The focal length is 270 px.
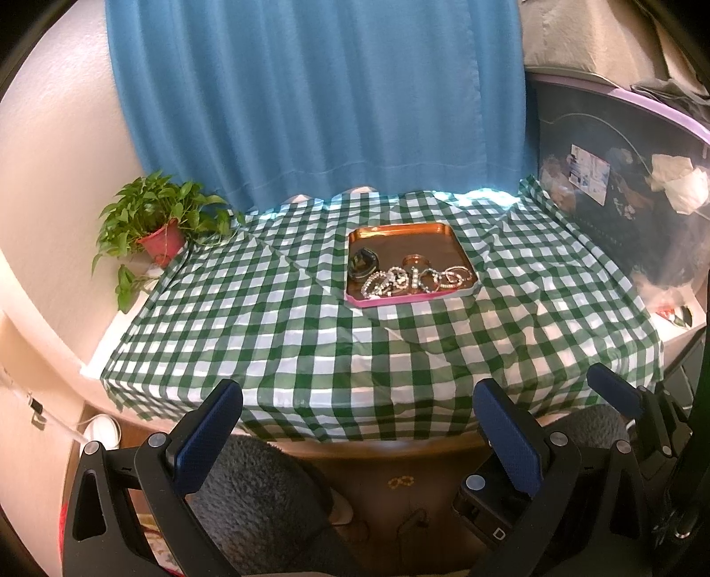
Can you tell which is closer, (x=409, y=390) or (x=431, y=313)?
(x=409, y=390)

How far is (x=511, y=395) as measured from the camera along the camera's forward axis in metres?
0.34

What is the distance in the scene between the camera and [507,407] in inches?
4.14

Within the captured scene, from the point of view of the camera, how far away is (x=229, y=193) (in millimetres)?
751

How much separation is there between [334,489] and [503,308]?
66.5 centimetres

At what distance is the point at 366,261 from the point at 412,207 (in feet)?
0.98

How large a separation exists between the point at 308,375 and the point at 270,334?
11.9 centimetres

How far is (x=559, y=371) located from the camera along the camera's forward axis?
0.33 meters

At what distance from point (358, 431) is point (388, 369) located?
133 millimetres

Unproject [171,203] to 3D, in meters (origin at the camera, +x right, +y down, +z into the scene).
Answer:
(-0.499, -0.263, 0.583)

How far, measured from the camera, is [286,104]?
1.984ft

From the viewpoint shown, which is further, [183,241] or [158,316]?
[183,241]

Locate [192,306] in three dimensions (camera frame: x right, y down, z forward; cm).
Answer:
(-38.2, 1.6, 55.9)

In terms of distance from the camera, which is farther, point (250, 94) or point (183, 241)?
point (183, 241)

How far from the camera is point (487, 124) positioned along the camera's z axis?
1.918 ft

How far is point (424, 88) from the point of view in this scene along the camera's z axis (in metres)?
0.53

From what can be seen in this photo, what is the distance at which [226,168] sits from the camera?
697 millimetres

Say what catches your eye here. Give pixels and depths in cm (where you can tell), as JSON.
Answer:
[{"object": "blue curtain", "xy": [320, 98], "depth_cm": 58.9}, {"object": "potted plant", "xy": [155, 222], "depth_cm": 60.9}, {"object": "copper-coloured tray", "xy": [402, 235], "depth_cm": 64.1}, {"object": "copper bangle", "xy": [416, 260]}, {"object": "dark band", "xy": [363, 263]}, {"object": "green checked tablecloth", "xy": [275, 329], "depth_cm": 47.9}]
